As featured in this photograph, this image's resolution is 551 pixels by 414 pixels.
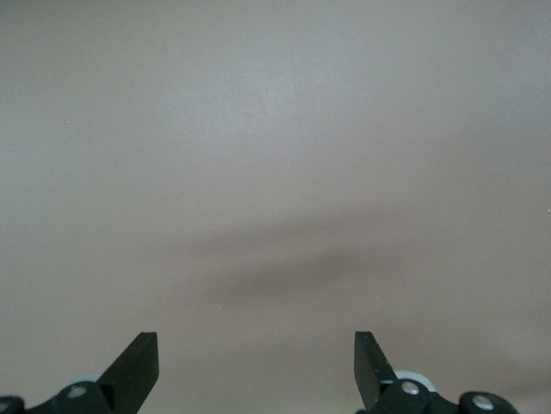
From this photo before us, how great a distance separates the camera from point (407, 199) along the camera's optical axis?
581 mm

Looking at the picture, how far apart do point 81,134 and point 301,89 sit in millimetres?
375

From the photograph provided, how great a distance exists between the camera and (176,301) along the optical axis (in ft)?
2.01

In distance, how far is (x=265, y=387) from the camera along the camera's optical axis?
64.9 centimetres

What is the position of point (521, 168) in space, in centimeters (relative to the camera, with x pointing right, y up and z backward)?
(42.0, 7.3, -57.1)

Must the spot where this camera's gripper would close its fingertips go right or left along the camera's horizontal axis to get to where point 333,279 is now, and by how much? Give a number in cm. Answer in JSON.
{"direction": "right", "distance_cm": 11.1}

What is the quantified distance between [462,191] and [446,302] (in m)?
0.21

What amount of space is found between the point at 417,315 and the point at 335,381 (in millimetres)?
204

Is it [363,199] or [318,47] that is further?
[363,199]

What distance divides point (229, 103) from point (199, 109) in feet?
0.17

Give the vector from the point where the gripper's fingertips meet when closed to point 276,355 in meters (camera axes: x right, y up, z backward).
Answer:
(0.008, -0.215, -0.472)

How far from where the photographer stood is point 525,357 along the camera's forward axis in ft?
2.10

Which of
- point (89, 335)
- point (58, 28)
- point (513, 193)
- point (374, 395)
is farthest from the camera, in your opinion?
point (89, 335)

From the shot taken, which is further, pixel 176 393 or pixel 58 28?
pixel 176 393

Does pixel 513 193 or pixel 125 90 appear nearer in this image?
pixel 125 90

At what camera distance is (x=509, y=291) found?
2.016 feet

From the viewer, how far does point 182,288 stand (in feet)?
2.00

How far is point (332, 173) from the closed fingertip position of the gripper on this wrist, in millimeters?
438

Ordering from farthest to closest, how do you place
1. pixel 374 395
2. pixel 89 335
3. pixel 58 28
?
1. pixel 89 335
2. pixel 58 28
3. pixel 374 395

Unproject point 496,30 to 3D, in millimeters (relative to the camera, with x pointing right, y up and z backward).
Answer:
(348, 287, -528)

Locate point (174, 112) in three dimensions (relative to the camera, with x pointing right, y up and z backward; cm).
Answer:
(-17.1, 16.2, -54.9)

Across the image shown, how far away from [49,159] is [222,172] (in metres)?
0.29

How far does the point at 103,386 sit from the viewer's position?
0.11 m

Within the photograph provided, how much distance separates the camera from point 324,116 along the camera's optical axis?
55.3cm

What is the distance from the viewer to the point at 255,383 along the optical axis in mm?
647

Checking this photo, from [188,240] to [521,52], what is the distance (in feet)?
2.08

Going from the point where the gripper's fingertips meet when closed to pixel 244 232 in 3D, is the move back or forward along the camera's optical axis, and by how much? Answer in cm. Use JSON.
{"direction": "forward", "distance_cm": 42.5}
